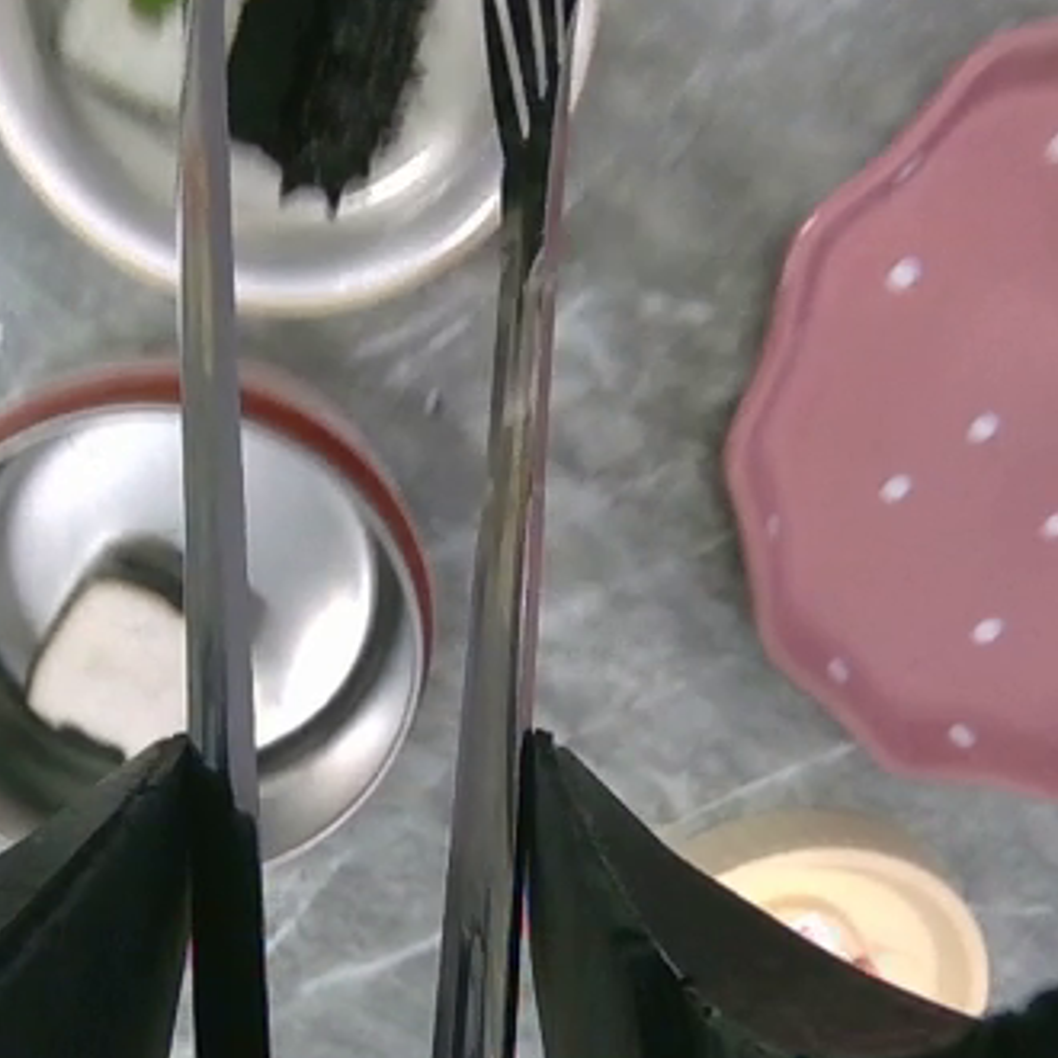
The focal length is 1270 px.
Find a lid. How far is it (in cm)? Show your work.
Location: (844, 876)
Endpoints: (738, 820), (985, 957)
Size in the image = sqrt((985 - 738)^2 + (957 - 820)^2) = 282 px
True size ≈ 8.3 cm
Depth = focal length * true size / size in the image = 1270 * 8.3 / 282 = 37.4 cm
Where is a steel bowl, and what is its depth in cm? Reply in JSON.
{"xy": [62, 492], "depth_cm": 29.4}
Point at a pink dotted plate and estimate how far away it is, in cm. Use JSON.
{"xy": [1037, 585], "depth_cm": 32.5}
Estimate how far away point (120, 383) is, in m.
0.26
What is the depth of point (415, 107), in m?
0.25
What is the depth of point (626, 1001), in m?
0.08
